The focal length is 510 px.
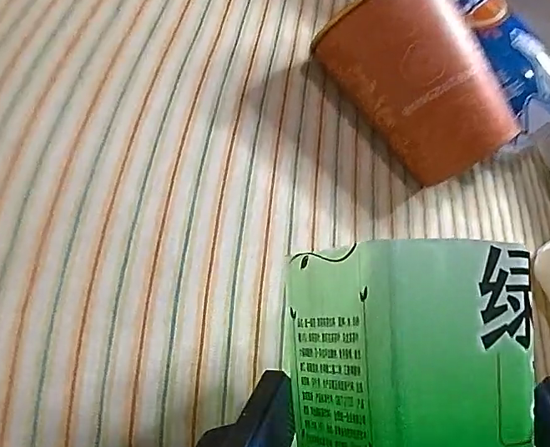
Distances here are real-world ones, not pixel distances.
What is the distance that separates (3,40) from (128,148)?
0.071 m

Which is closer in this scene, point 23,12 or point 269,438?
point 269,438

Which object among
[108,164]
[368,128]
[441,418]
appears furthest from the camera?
[368,128]

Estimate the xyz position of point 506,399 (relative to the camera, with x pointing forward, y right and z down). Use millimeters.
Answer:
(90, 45, 35)

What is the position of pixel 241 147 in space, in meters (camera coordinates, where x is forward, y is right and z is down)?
(0.198, -0.014, -0.029)

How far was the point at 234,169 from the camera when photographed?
0.628ft

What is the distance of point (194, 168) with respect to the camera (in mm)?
184

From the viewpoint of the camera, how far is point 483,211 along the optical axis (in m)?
0.251

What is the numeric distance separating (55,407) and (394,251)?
0.330 ft

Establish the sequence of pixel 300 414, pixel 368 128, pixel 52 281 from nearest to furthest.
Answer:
pixel 300 414 → pixel 52 281 → pixel 368 128

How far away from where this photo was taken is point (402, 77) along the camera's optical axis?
0.199 m

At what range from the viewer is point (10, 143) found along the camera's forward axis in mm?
155

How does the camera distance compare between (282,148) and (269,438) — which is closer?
(269,438)

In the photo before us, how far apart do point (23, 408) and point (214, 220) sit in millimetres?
89

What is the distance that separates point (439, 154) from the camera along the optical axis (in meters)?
0.207

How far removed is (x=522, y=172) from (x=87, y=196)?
25.0 centimetres

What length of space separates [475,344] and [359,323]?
2.3 centimetres

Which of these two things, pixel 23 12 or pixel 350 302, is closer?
pixel 350 302

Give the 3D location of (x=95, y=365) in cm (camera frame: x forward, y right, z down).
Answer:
(13.7, -5.3, 3.9)

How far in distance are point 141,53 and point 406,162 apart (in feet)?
0.409

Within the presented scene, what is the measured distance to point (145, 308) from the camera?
0.152 metres

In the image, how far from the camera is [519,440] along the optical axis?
0.088 meters

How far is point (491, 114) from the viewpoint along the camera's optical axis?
7.77 inches
